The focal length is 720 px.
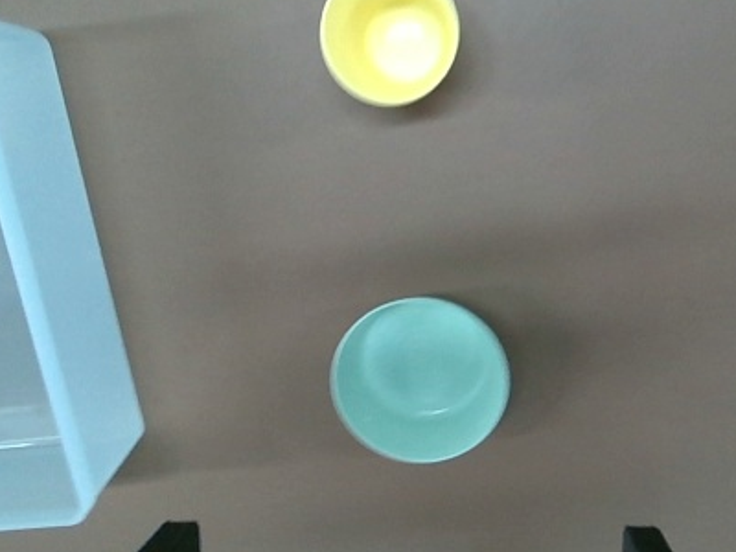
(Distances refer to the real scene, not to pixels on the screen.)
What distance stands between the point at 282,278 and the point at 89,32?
21.0cm

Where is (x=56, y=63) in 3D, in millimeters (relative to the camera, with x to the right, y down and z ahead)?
(-210, -145, 512)

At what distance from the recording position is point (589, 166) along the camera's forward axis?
47.2 centimetres

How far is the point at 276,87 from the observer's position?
1.617ft

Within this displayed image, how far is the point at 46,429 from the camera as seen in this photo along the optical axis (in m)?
0.587

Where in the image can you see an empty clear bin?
(61, 262)

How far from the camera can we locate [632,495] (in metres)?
0.530

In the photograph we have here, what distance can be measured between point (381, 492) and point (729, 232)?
32.5 centimetres

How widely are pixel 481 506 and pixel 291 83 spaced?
346 mm

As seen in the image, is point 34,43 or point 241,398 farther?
point 241,398

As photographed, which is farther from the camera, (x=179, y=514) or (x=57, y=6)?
(x=179, y=514)

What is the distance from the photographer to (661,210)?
0.472 metres

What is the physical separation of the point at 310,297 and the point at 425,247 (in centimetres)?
9.3

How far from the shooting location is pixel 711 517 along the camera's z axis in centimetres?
52.5

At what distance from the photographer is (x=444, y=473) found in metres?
0.549

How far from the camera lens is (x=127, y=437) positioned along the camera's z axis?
55.1 centimetres

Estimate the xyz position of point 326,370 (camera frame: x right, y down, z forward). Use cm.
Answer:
(-2.9, 7.1, 54.2)

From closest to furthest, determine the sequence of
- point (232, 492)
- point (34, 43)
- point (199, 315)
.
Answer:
point (34, 43), point (199, 315), point (232, 492)
